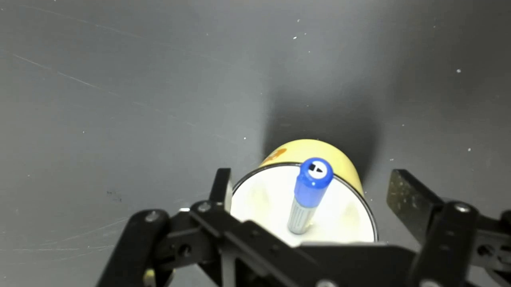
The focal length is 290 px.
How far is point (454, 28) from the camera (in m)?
0.204
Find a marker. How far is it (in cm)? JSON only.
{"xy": [311, 187], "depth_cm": 14.6}
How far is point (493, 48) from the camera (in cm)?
20.1
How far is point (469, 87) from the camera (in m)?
0.211
